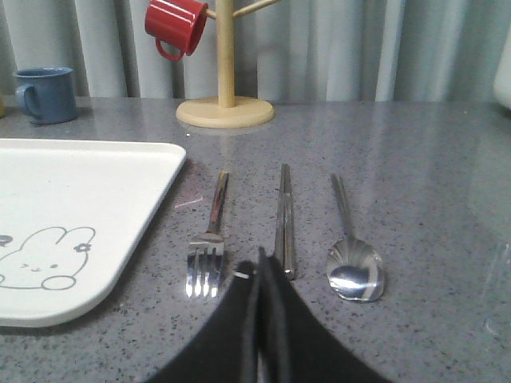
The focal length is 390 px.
If you stood where the camera is, facing the same way, which way, left or right, would you turn your head to look straight at the tray at pixel (x=81, y=201)? -> left
Which way should the tray at pixel (x=81, y=201) slide to get farther from the centre of the photo, right or left? -> left
